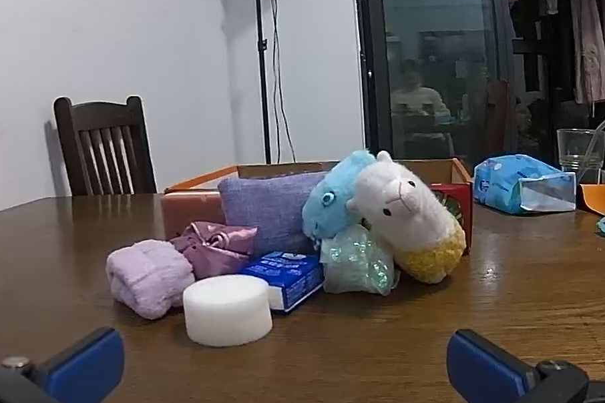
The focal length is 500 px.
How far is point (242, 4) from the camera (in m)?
2.064
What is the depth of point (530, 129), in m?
3.273
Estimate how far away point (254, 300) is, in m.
0.319
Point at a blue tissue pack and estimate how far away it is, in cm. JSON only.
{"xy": [294, 275], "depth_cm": 36.7}
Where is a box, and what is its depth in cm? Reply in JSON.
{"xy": [191, 199], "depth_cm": 48.2}
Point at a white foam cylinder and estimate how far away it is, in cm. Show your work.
Location: (228, 311)
Edges: (184, 315), (269, 306)
Size in pixels = √((269 − 184)² + (315 − 306)²) = 85 px
Actual size ≈ 5.6 cm
Depth = focal length × actual size ÷ size in pixels = 500 × 5.6 ÷ 85 = 32.9 cm
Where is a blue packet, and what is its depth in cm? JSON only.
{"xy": [510, 184], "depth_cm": 61.3}
